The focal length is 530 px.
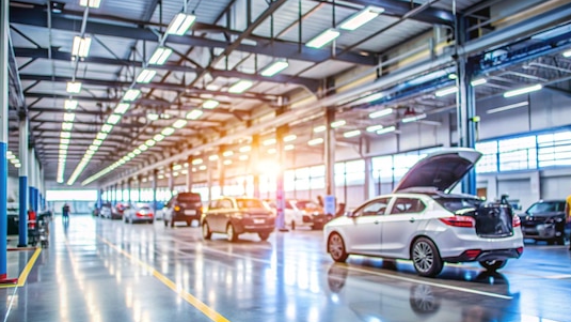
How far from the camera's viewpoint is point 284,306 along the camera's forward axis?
6955 millimetres

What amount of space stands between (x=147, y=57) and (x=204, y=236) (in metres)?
6.96

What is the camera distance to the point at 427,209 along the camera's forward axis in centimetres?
962

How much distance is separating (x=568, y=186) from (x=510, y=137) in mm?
3646

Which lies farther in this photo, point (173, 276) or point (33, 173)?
point (33, 173)

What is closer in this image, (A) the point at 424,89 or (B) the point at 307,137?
(A) the point at 424,89

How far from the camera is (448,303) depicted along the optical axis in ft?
23.2

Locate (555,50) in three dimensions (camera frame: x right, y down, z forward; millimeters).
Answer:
(7070, -2879, 13845)

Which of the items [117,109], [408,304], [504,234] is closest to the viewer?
[408,304]

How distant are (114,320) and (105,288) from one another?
258cm

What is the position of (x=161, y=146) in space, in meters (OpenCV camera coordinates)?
(-10.77, -1.30, 45.74)

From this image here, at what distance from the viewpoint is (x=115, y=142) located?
142 ft

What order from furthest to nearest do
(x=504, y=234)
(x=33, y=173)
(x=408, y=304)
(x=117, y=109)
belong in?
(x=33, y=173) → (x=117, y=109) → (x=504, y=234) → (x=408, y=304)

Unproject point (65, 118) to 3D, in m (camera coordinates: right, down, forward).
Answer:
(-10.90, -2.12, 26.02)

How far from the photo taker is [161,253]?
47.9ft

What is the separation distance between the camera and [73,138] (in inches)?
1452

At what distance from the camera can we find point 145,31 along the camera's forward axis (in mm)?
15304

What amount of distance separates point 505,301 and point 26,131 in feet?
60.8

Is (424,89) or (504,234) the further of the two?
(424,89)

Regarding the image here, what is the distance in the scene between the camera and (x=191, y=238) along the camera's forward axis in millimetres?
20933

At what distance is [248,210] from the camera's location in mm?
18286

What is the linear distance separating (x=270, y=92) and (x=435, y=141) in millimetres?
9351

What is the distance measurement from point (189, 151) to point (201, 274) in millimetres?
30055
